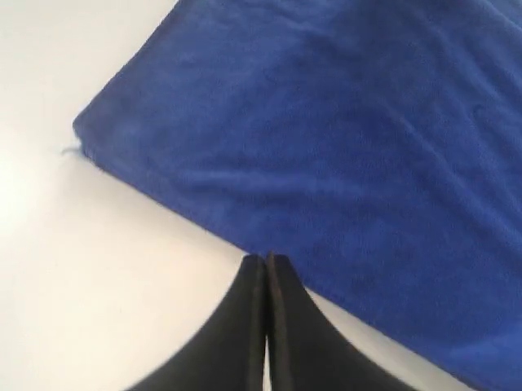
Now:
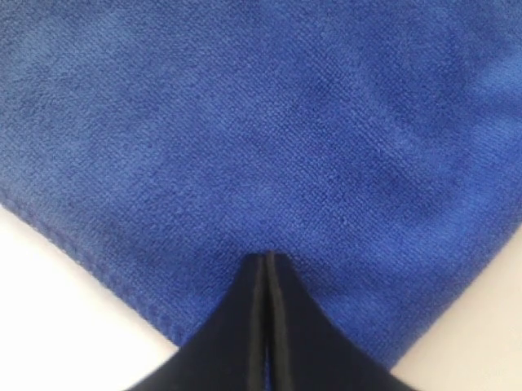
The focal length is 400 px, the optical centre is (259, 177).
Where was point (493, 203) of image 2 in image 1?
out of view
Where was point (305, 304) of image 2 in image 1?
on the gripper
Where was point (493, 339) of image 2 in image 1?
out of view
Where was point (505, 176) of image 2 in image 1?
out of view
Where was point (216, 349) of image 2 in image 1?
on the gripper
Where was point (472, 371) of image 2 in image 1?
out of view
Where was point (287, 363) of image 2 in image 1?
on the gripper
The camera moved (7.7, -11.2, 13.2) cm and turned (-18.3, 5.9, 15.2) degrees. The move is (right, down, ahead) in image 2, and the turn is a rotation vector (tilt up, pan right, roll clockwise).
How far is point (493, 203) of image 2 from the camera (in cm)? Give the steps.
In image 1: out of view, so can't triangulate
Depth ≈ 12.5 cm
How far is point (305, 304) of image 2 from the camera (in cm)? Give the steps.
In image 1: it moves with the camera, so can't triangulate
Depth ≈ 8.7 cm
